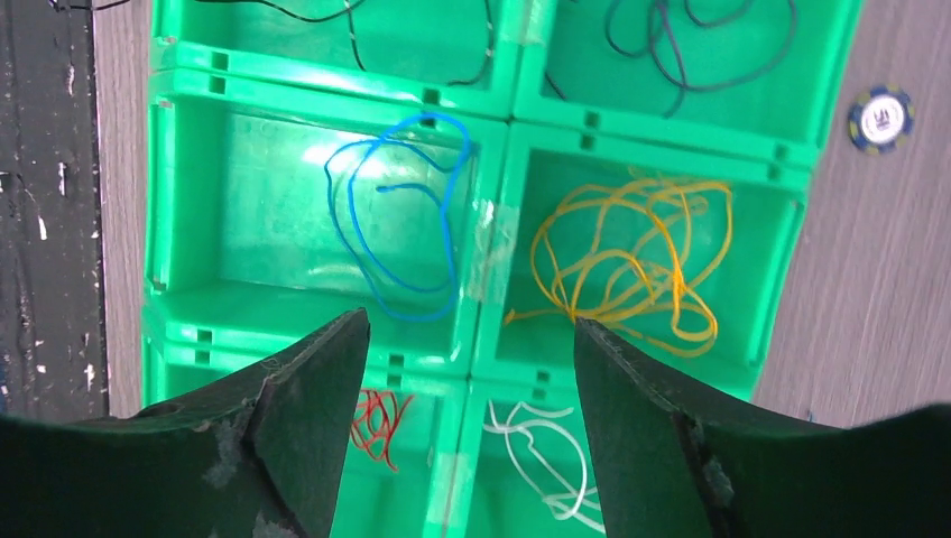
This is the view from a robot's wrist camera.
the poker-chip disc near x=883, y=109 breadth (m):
0.04
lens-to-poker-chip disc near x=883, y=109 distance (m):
0.29
